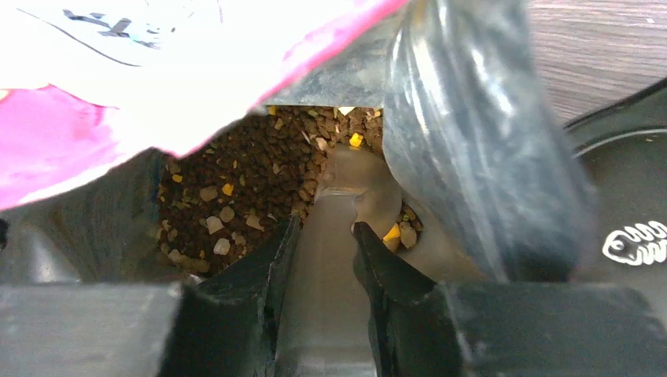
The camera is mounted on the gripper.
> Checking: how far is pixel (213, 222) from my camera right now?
Depth: 13.4 inches.
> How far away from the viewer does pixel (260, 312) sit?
Depth: 2.7 inches.
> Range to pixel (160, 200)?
Its depth is about 14.3 inches.
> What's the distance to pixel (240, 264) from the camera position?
Roughly 3.7 inches.
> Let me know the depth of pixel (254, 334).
2.6 inches.
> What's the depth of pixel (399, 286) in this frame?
Depth: 3.1 inches.
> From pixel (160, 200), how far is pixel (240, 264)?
Straight line: 12.4 inches.
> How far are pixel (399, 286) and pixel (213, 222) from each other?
I'd say 11.7 inches.
